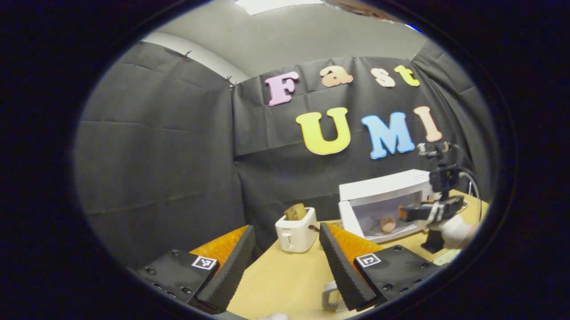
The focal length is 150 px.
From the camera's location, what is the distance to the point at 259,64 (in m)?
2.22

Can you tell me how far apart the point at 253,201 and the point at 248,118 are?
72.6 cm

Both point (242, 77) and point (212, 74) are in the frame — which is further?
point (242, 77)

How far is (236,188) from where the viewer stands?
92.1cm

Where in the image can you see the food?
(387,223)

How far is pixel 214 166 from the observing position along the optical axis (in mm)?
810

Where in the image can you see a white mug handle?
(330,295)

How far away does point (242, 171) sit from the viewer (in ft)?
3.23

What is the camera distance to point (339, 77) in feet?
2.97

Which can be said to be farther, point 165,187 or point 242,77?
point 242,77

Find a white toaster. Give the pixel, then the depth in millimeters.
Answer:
(296, 231), 488 millimeters

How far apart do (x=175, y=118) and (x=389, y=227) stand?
3.876 ft

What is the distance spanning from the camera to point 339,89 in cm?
89.6

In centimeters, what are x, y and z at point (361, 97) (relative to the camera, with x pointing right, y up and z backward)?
(56.7, 53.8, -83.1)

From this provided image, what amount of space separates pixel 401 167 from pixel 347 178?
412 millimetres

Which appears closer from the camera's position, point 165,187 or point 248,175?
point 165,187

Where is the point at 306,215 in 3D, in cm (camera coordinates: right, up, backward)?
(9.8, -26.8, -58.4)

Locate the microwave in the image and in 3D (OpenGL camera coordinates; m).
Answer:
(383, 186), at (0.394, -0.112, -0.462)

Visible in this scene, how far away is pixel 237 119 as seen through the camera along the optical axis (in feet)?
3.44

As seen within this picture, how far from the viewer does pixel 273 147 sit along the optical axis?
38.04 inches

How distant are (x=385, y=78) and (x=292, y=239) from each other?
4.761 ft
